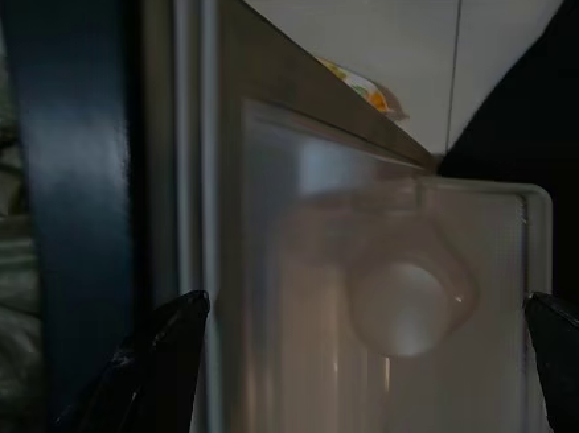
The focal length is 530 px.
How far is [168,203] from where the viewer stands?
0.418ft

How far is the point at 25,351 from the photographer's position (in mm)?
698

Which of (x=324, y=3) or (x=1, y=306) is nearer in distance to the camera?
(x=1, y=306)

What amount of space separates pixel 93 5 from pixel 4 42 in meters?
0.022

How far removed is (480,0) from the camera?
0.939 m

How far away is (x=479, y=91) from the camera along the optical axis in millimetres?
946

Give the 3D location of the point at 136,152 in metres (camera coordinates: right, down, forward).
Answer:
(-0.034, -0.014, 0.120)

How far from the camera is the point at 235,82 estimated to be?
5.15 inches

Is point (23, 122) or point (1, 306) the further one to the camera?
point (1, 306)

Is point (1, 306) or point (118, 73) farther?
point (1, 306)

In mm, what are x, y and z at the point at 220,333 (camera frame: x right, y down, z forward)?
(-17, 29, 130)

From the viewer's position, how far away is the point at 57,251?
0.407 feet

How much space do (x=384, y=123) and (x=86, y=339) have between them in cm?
23.7

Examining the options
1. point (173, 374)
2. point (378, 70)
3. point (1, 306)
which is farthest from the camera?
point (378, 70)

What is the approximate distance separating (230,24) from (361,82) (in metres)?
0.839

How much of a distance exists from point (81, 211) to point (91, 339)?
0.029 m

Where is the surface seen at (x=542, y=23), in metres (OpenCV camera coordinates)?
(0.441, -0.337, 0.904)

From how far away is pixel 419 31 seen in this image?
0.976 meters

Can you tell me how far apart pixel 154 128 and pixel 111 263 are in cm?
3.2

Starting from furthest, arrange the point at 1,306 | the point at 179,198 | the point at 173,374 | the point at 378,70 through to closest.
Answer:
the point at 378,70 > the point at 1,306 > the point at 179,198 > the point at 173,374

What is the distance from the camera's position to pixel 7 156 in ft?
2.253

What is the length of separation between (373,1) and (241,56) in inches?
37.55

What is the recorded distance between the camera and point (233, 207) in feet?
0.448
